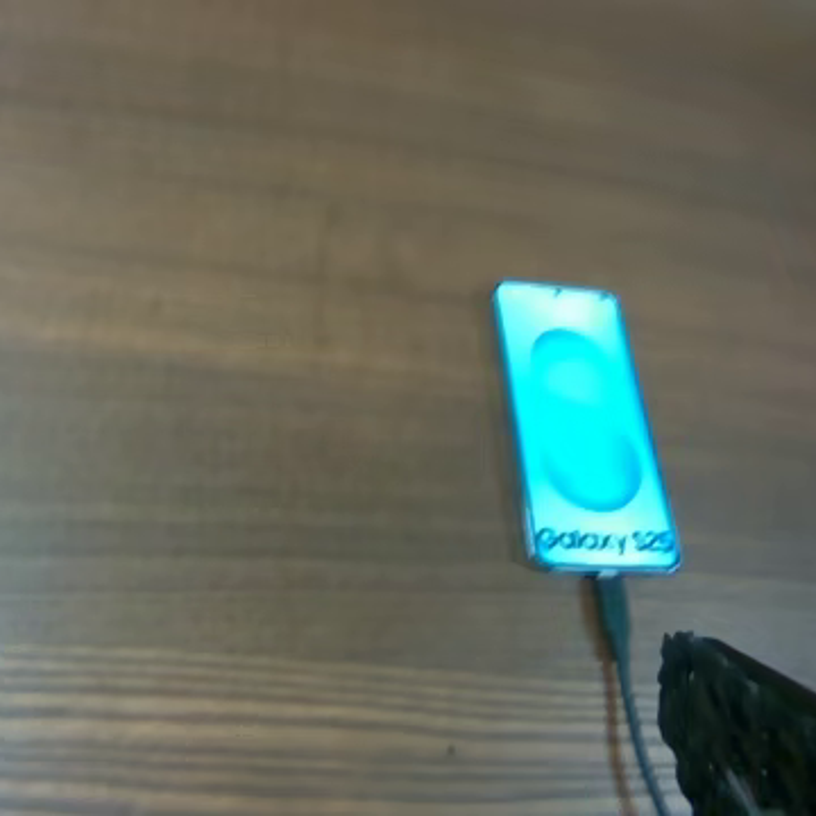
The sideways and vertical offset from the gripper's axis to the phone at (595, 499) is 0.12 meters right and 0.10 meters down.
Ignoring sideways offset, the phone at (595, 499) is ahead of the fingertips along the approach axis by 0.20 meters.
